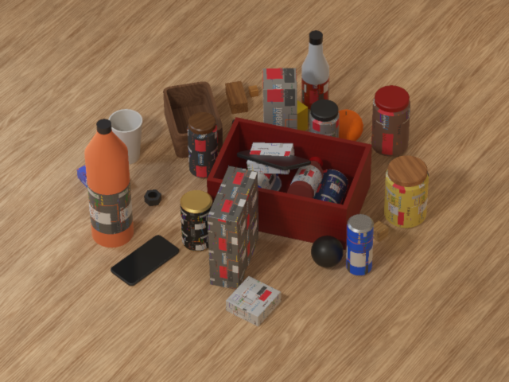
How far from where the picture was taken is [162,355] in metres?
4.253

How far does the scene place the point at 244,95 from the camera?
15.591 feet

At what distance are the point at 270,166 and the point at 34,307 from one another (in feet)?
1.853

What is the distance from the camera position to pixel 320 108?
455.9 cm

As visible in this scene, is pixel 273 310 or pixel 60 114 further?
pixel 60 114

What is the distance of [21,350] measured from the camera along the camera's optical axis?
4.266 meters

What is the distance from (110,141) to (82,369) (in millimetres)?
458

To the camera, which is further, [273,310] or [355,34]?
[355,34]

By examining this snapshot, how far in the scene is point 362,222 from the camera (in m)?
4.321

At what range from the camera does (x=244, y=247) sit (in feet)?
14.279

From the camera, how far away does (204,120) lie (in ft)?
14.851

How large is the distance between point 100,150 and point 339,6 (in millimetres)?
947

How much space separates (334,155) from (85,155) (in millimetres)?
556

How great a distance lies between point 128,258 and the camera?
443.1cm

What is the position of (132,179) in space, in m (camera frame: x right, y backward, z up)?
(-0.262, -4.608, 0.025)

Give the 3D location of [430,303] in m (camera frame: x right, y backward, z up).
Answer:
(0.357, -4.343, -0.228)

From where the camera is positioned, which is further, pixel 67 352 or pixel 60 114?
pixel 60 114

